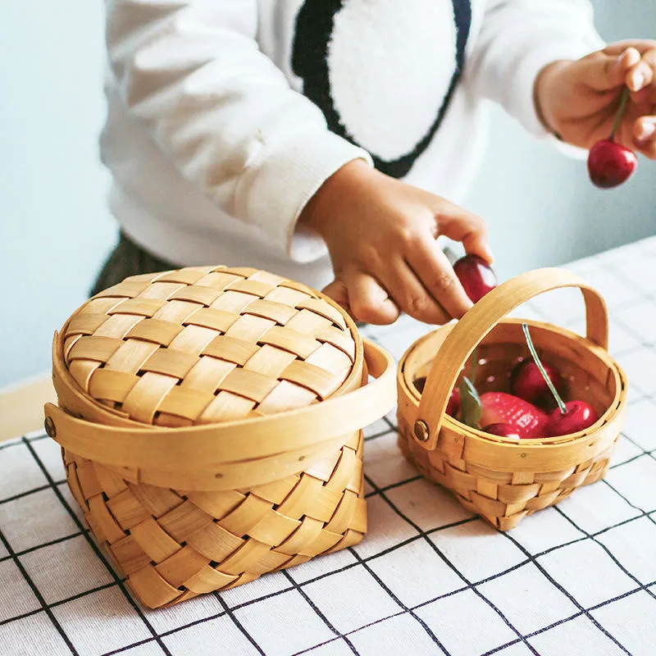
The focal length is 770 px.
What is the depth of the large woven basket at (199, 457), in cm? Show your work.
Opposite edges: (44, 405), (393, 405)
Physical span: about 20.8 cm
Span in pixels = 393 - 44 = 349 px
Depth = focal length * physical span / span in pixels = 770 * 20.8 / 349 = 45.9 cm
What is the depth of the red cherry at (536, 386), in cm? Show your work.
Opposite edges: (516, 365), (562, 388)
Physical span: about 4.0 cm
Span in pixels = sqrt((562 - 516)^2 + (388 - 365)^2) = 51 px
Depth = focal length * physical span / span in pixels = 770 * 4.0 / 51 = 60.4 cm
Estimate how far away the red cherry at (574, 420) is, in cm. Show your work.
Opposite edges: (546, 429), (595, 412)
Physical span: about 3.6 cm
Span in pixels = sqrt((595 - 546)^2 + (429 - 412)^2) = 52 px
Depth = focal length * physical span / span in pixels = 770 * 3.6 / 52 = 53.3 cm
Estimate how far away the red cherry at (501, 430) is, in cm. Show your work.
Opposite edges: (481, 429), (518, 433)
Physical span: about 2.5 cm
Span in pixels = sqrt((518 - 481)^2 + (433 - 429)^2) = 37 px
Depth = focal length * physical span / span in pixels = 770 * 2.5 / 37 = 52.0 cm
